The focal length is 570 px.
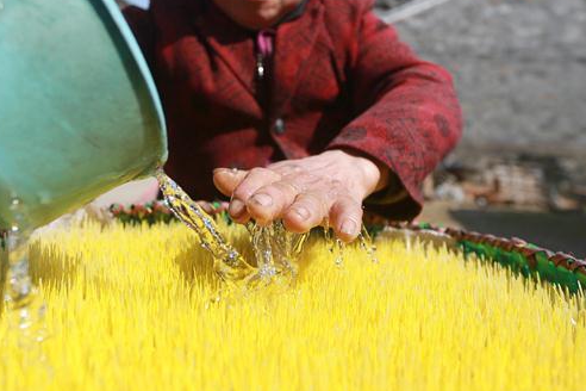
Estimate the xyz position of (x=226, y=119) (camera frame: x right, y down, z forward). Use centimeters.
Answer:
(-15, -17, 127)

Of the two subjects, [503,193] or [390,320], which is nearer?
[390,320]

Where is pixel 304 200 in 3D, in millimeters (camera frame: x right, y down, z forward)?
(12, 5, 651)

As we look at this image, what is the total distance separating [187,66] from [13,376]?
35.8 inches

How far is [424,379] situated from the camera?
0.47m

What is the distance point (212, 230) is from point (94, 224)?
39cm

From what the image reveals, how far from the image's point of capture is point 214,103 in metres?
1.25

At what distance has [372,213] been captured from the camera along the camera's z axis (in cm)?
110

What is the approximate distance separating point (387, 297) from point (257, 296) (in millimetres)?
148

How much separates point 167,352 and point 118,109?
8.4 inches

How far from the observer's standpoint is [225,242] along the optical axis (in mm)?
803

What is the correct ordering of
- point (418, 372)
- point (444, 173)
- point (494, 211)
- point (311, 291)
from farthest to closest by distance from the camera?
point (444, 173), point (494, 211), point (311, 291), point (418, 372)

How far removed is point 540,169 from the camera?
756cm

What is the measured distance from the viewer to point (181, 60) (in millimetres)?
1244

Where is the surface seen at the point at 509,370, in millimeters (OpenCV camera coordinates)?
(178, 143, 497)

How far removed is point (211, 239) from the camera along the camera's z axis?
79cm

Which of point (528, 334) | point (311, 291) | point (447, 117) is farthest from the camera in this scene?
point (447, 117)

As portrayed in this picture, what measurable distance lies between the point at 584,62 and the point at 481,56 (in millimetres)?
1304

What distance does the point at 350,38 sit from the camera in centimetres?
128

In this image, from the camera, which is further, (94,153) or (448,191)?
(448,191)

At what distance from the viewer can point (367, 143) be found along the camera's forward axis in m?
0.92

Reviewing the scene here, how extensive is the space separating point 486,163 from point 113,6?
7.70 meters

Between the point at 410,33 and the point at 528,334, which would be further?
the point at 410,33
